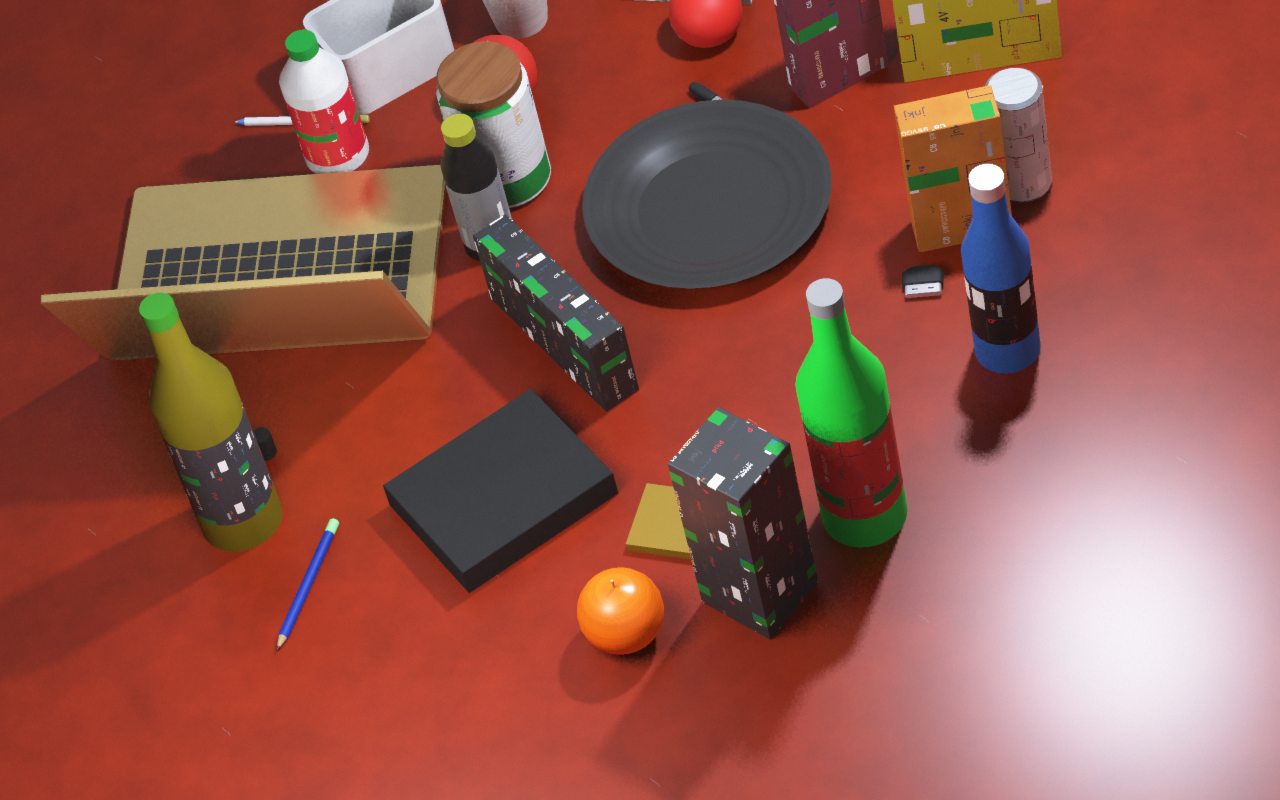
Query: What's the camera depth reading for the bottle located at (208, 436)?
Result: 3.18 m
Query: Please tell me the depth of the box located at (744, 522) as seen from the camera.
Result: 3.02 m
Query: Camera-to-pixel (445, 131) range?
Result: 3.37 m
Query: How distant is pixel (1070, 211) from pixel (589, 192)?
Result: 0.46 m
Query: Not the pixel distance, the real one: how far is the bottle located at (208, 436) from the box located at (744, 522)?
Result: 0.49 m
